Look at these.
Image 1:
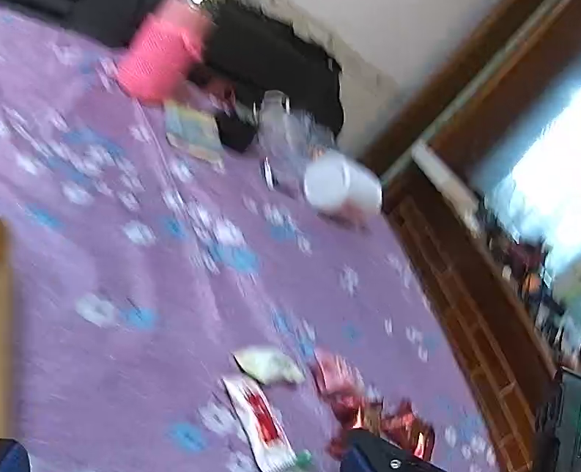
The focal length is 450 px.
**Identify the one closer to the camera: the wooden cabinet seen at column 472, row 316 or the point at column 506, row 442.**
The point at column 506, row 442

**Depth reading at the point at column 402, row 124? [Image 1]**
Around 1.800 meters

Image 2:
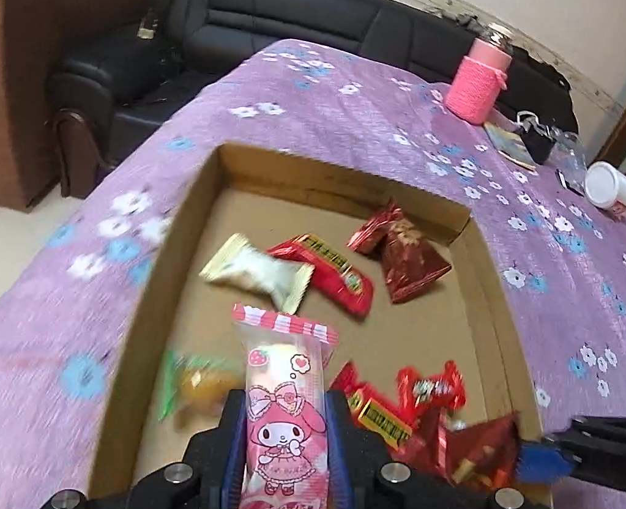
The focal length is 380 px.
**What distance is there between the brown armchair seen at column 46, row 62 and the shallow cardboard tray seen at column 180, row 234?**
Around 1.223 meters

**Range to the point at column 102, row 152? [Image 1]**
Around 0.417 meters

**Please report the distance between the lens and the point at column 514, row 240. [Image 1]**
Around 1.324 meters

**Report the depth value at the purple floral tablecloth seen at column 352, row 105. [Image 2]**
Around 0.457 meters

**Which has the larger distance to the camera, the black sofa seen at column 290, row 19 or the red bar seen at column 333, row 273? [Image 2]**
The black sofa

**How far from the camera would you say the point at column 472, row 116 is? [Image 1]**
Around 1.562 meters

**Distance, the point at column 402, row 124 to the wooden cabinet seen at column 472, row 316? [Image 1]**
Around 0.903 meters

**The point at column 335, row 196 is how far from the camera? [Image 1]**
Around 0.659 meters

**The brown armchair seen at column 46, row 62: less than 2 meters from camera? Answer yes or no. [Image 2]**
Yes

